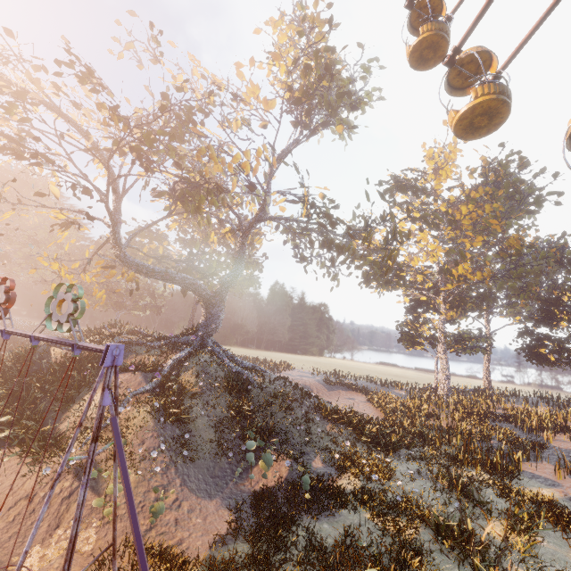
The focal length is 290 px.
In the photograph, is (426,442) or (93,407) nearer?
(93,407)

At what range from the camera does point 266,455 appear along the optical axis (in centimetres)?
1224

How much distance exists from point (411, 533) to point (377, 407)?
1872 centimetres

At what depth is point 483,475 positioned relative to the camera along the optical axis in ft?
50.4

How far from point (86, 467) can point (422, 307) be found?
36866mm

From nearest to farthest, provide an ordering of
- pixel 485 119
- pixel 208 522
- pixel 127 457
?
pixel 485 119 → pixel 208 522 → pixel 127 457

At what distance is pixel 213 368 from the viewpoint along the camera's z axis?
19.4 meters

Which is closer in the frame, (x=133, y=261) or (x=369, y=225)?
(x=369, y=225)

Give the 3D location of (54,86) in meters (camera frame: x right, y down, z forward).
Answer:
(-13.29, -11.44, 16.45)

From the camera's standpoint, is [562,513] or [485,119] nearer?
[485,119]

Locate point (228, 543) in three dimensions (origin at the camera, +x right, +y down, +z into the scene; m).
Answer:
(-1.96, 8.93, 9.88)

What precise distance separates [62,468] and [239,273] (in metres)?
19.3

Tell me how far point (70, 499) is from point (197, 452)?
4.89 metres

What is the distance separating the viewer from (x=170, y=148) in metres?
16.8

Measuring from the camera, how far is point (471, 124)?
9.50 m

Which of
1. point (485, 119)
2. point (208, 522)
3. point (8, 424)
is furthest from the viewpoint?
point (8, 424)

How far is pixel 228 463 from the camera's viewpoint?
1399 centimetres

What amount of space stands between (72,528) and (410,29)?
21.1 m

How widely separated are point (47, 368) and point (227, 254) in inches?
1424

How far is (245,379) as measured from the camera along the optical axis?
19391 mm

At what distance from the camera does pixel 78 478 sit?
1072cm

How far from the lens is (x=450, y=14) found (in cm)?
1262

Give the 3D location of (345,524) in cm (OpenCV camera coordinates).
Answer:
(227, 901, 1078)
